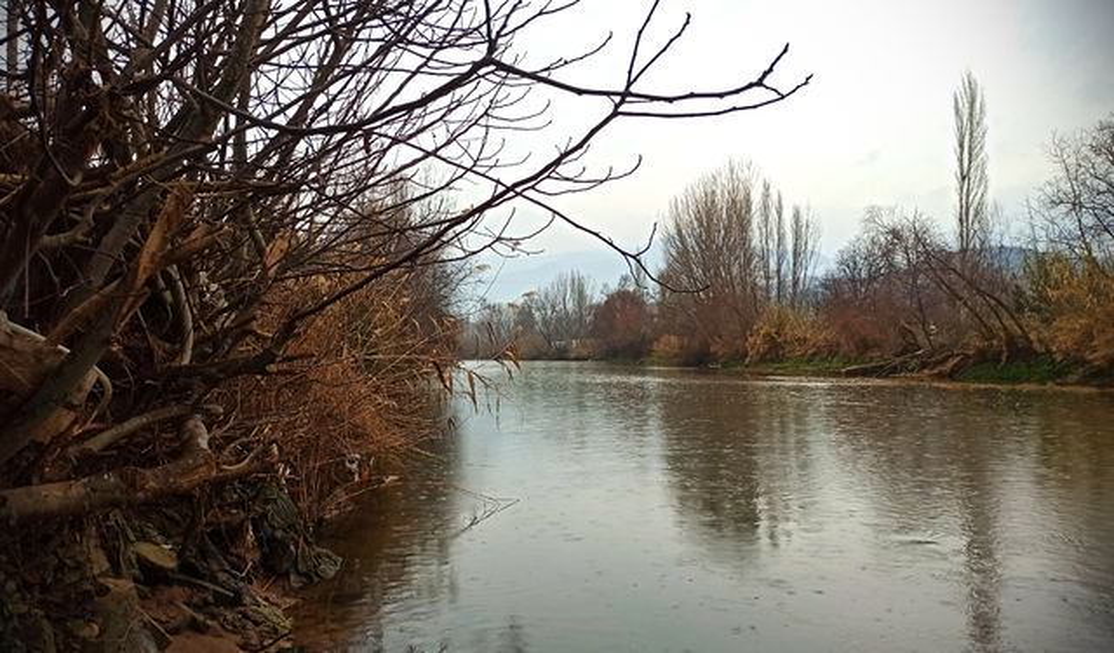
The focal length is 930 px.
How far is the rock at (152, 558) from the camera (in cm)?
537.1
